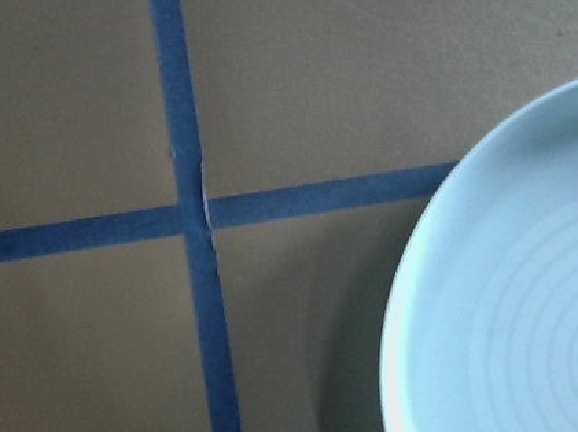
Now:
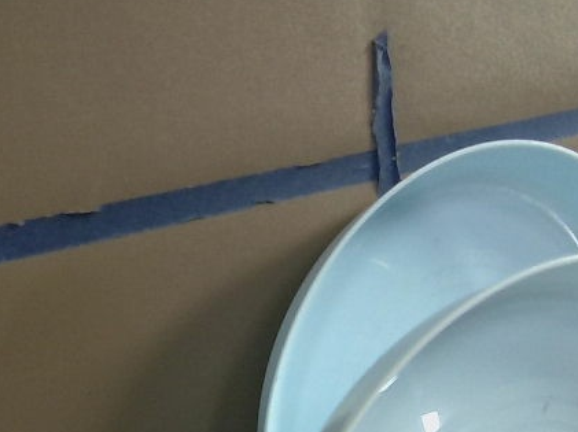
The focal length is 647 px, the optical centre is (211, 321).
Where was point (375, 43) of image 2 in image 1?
out of view
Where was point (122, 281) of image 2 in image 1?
out of view
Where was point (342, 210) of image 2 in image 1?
out of view
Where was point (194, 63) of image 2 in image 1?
out of view
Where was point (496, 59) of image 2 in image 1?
out of view
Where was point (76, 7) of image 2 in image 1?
out of view
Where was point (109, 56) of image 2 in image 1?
out of view
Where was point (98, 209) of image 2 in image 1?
out of view
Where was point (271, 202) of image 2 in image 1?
out of view
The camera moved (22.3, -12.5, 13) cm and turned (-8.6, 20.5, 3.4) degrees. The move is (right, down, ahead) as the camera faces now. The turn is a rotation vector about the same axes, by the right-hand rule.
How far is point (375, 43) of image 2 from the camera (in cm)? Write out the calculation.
Match in image 1: out of view, so can't triangulate
Estimated depth: about 20.6 cm
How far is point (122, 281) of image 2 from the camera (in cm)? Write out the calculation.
Match in image 1: out of view, so can't triangulate
Estimated depth: about 18.6 cm
